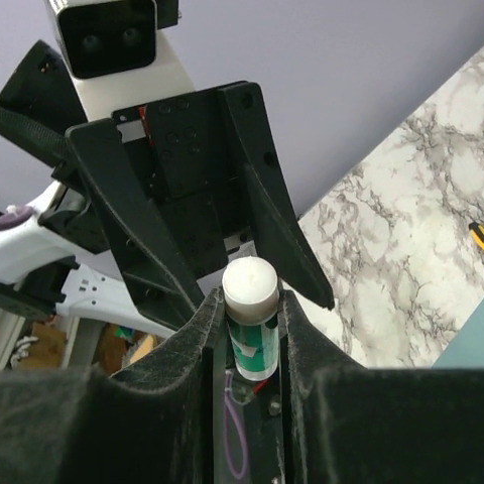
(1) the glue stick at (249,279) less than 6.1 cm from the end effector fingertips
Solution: yep
